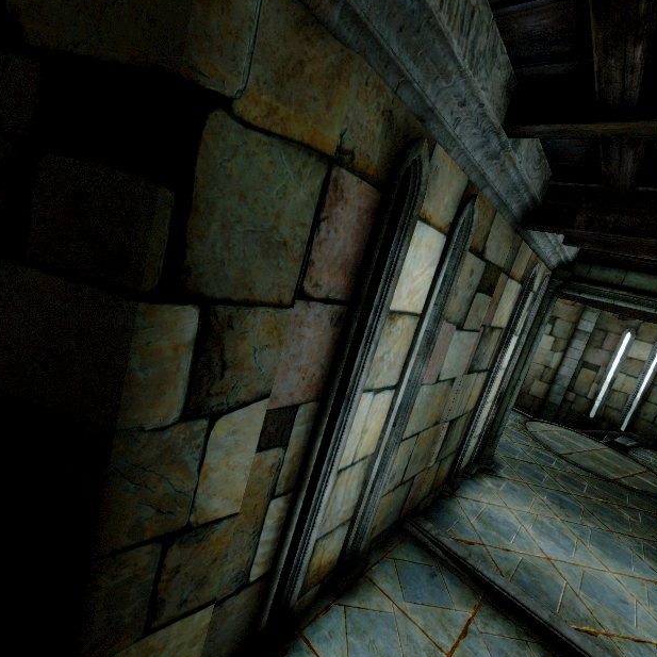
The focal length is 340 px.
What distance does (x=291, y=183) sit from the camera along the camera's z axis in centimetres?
147

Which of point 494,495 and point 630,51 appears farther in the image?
point 494,495

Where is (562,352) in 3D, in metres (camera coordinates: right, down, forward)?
(9.00, 0.94, 13.09)

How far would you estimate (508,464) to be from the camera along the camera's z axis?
7.06m

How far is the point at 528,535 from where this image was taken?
4935mm

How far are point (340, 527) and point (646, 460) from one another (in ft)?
38.9

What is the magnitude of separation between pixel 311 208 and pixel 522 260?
3739mm

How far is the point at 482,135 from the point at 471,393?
332 centimetres

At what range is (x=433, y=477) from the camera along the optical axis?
184 inches

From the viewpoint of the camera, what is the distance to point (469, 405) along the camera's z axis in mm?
4750

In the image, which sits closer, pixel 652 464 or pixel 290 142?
pixel 290 142

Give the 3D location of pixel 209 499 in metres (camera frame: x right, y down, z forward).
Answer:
(-0.61, 0.88, 1.74)

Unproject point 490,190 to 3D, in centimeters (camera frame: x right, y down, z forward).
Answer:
(136, -117, 287)

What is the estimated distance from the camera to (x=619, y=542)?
541 centimetres

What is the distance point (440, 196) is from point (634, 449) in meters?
13.1

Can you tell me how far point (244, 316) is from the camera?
153 centimetres

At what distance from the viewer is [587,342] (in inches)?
502

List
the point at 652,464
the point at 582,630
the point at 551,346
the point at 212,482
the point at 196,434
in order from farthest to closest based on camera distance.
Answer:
the point at 551,346, the point at 652,464, the point at 582,630, the point at 212,482, the point at 196,434

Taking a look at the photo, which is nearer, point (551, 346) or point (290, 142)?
point (290, 142)

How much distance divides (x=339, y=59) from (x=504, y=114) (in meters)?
1.41

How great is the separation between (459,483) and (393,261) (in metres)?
4.74

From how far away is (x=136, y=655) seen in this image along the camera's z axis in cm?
178

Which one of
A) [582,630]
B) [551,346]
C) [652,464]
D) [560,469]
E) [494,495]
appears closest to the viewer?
[582,630]
